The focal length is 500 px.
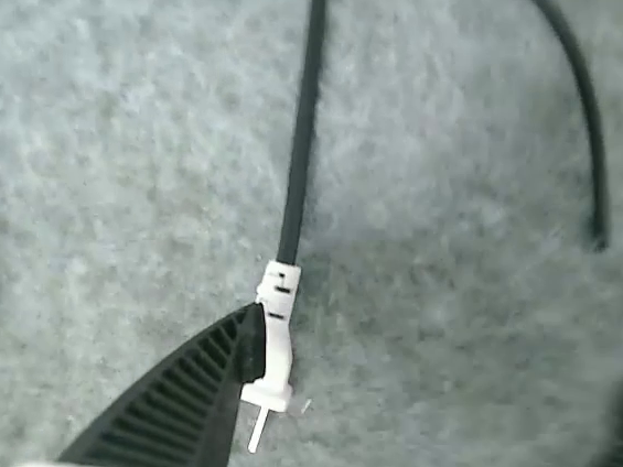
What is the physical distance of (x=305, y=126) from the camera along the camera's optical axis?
148mm

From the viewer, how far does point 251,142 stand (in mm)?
151

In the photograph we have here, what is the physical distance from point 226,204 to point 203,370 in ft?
0.199

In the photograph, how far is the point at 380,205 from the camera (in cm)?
14.6

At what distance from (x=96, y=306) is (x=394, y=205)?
0.096m

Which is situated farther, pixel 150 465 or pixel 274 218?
pixel 274 218

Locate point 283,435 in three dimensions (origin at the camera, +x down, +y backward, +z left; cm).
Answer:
(6.0, -14.6, 0.8)

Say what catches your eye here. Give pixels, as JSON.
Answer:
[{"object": "slim white two-prong plug", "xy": [271, 345]}]

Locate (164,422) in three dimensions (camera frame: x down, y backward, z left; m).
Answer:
(0.033, -0.088, 0.026)

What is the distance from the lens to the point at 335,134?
148mm

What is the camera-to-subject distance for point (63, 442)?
0.153 meters

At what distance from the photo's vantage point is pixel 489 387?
141 millimetres

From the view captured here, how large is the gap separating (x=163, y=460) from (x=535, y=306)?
107 mm

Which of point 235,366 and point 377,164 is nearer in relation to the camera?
point 235,366

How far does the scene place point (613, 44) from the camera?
14.2 cm

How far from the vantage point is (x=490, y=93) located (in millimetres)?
144

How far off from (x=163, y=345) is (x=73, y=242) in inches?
1.69

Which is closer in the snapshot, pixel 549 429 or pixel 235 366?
pixel 235 366
